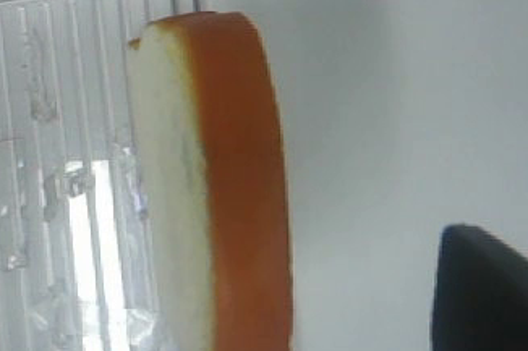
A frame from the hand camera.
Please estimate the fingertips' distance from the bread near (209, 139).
7.0 centimetres

